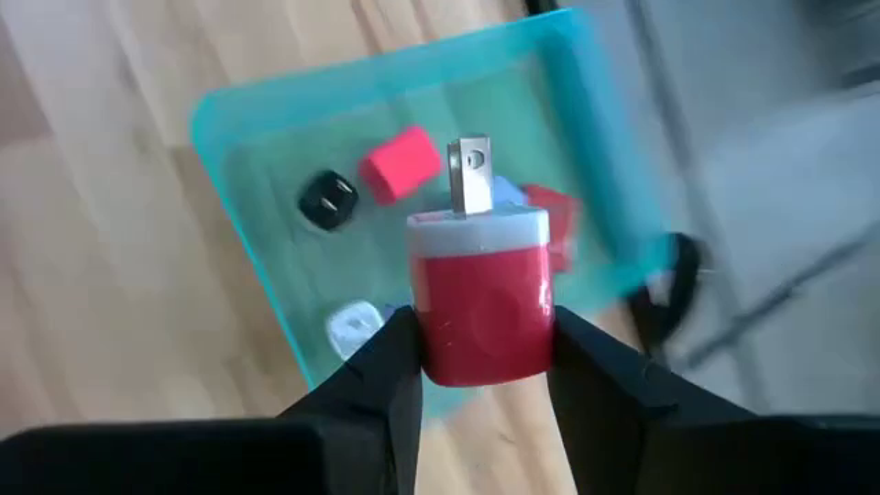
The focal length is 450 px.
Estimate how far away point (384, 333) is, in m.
0.088
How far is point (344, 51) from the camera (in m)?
0.286
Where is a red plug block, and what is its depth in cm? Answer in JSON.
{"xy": [480, 297], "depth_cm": 8.8}
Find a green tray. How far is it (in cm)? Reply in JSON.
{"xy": [235, 151], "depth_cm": 25.5}
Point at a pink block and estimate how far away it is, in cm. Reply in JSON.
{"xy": [399, 162], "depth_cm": 26.0}
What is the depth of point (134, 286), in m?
0.229
